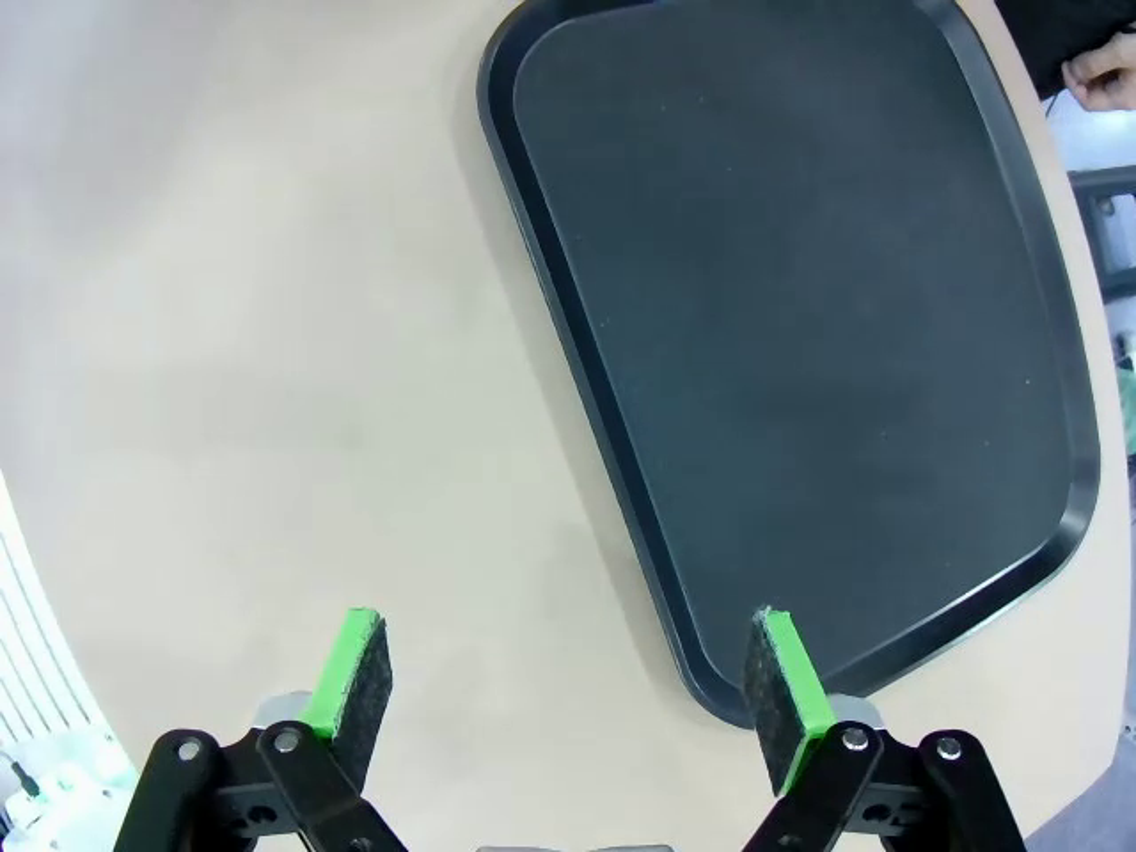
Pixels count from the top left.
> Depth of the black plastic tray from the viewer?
25.4 cm
